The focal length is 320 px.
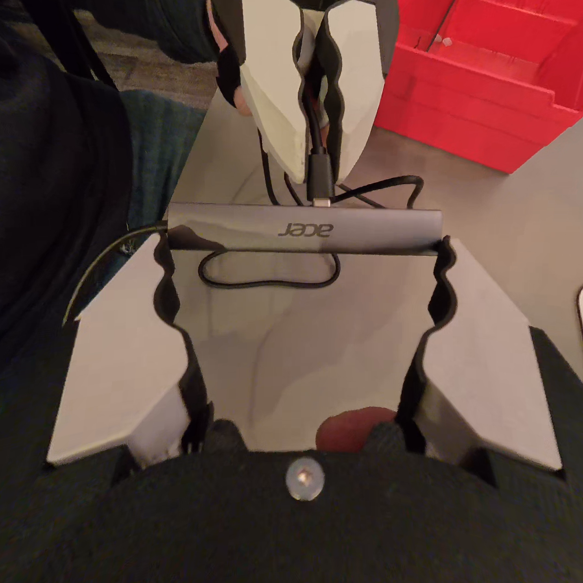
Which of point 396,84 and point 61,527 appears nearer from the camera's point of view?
point 61,527

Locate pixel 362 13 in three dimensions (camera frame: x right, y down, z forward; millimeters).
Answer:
(35, -137, 141)

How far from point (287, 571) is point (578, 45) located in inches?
19.13

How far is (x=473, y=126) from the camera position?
0.289 m

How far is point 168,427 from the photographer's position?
0.071m

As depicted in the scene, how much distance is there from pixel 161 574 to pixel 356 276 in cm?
27.1

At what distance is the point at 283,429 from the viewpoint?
26.5cm

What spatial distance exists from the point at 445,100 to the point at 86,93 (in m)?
0.394

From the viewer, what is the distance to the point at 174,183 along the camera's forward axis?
0.378 meters

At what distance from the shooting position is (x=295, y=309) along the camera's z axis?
11.52 inches

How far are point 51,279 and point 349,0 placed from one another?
0.326 meters

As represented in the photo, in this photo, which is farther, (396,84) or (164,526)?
(396,84)

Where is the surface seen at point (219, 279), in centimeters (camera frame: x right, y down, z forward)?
(-6.7, -1.3, 30.3)

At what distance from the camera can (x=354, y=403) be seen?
0.878 feet

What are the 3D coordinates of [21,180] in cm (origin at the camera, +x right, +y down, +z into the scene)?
(-21.4, -8.9, 25.3)

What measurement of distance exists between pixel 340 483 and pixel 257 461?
1.4 cm

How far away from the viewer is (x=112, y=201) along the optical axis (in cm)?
33.8

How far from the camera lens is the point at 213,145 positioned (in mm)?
351

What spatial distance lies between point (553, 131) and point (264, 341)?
12.32 inches

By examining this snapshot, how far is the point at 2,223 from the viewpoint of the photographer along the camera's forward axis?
0.802 ft
